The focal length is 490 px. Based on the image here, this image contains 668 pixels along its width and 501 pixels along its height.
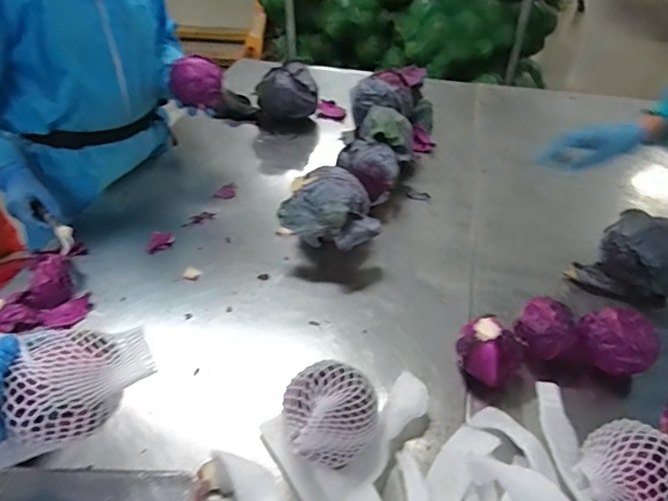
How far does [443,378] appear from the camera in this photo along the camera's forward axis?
0.752 m

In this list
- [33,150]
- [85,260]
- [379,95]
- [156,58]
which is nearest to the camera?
[85,260]

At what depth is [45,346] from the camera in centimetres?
49.6

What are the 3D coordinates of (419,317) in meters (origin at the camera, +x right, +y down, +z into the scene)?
(0.146, 0.115, 0.838)

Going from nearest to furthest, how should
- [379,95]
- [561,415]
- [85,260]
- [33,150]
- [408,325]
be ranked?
[561,415]
[408,325]
[85,260]
[33,150]
[379,95]

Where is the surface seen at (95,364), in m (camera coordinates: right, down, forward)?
(-0.240, 0.115, 0.492)

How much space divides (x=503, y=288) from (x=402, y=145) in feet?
1.349

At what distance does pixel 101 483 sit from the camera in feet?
1.672

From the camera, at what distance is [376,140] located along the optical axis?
1.065m

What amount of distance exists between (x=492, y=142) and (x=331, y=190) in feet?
2.159

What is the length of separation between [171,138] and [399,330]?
783 mm

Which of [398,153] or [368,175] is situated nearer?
[368,175]

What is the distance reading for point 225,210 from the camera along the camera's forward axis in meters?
1.057

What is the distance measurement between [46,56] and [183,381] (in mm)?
671

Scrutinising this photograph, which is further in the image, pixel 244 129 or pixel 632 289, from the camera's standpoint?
pixel 244 129

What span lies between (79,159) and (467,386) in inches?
35.51

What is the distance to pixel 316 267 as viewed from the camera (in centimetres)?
93.6

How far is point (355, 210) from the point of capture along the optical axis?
89.1cm

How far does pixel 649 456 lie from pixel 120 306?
0.784 metres

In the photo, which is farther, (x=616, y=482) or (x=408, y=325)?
(x=408, y=325)

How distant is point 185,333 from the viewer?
795mm

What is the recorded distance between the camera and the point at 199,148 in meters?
1.244

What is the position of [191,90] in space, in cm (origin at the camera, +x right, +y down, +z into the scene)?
(-29.0, -32.6, 99.9)
